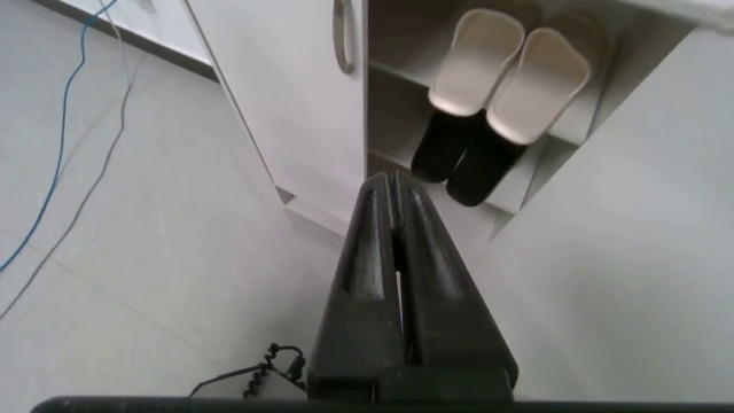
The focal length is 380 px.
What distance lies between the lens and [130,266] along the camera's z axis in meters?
1.025

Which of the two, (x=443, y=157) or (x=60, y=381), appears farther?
(x=60, y=381)

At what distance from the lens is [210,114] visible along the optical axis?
1.167 m

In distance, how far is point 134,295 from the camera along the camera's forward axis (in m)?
0.996

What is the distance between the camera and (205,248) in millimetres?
1015

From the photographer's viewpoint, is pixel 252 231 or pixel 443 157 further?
pixel 252 231

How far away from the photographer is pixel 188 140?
3.780 ft

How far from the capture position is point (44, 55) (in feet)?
4.387

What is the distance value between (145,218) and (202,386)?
0.503m

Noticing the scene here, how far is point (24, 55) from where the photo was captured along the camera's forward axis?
134.7 cm

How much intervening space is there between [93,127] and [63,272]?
18.83 inches

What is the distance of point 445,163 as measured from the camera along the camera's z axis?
0.665 metres

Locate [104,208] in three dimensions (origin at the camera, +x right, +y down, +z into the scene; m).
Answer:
(-0.764, 0.009, 1.094)

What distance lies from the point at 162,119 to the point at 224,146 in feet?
0.819

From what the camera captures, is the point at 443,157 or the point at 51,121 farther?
the point at 51,121

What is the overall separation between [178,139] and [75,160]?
34.0 cm

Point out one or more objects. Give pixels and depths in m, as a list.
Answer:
- floor [150, 240]: 1.044 m

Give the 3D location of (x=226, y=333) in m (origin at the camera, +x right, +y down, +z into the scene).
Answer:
(-0.349, 0.324, 0.944)
